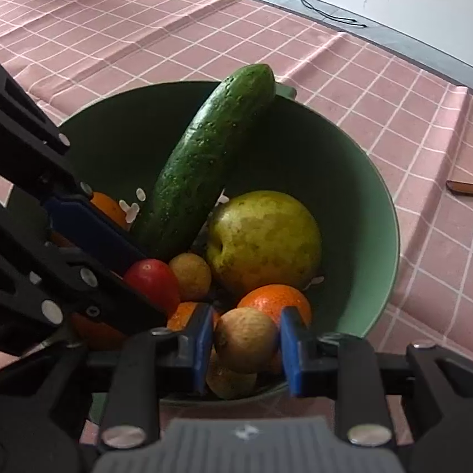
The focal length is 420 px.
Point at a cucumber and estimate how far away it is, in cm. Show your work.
Location: (193, 176)
Opposite edges: (178, 143), (229, 171)
Apparent size = √((229 - 178)² + (171 - 143)²) = 58 px
Real size ≈ 3.3 cm
Distance from the camera = focal length · real size / apparent size = 420 · 3.3 / 58 = 23.9 cm
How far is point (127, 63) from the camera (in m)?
0.40
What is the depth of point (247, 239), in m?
0.21
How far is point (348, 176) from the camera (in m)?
0.23
